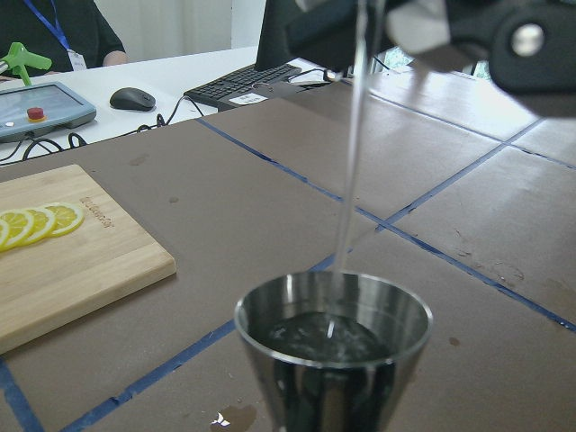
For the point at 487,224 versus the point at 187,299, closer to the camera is the point at 187,299.
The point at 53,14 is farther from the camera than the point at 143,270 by 99.6 cm.
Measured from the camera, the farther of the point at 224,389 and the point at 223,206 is the point at 223,206.
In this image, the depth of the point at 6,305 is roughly 33.9 cm.
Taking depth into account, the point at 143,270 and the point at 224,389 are 13.8 cm apart.
